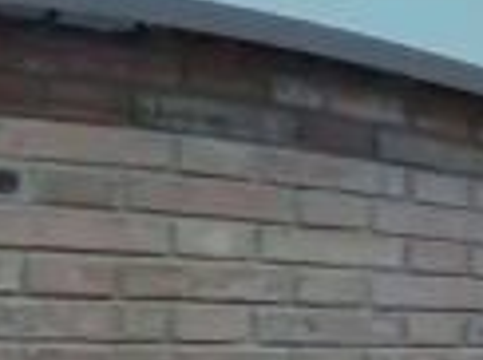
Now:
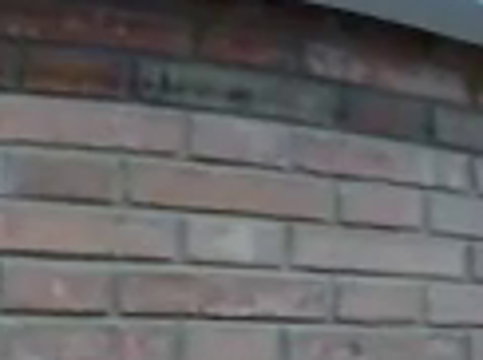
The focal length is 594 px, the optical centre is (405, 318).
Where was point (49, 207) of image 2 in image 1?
[64, 211]
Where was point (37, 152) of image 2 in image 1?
[54, 166]
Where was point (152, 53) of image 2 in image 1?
[147, 86]
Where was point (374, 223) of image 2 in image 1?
[327, 224]
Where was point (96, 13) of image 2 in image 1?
[101, 53]
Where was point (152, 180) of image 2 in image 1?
[148, 190]
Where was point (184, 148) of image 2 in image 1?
[173, 164]
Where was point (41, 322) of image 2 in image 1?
[59, 303]
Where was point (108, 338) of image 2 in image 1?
[113, 316]
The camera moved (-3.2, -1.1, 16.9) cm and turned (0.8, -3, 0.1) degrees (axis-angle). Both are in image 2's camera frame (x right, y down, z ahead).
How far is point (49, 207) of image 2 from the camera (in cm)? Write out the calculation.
Match in image 1: (64, 211)
Lens distortion: too large to triangulate
Estimated depth ≈ 55.7 cm
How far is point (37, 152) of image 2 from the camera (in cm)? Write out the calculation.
Match in image 1: (54, 166)
Lens distortion: too large to triangulate
Estimated depth ≈ 55.0 cm
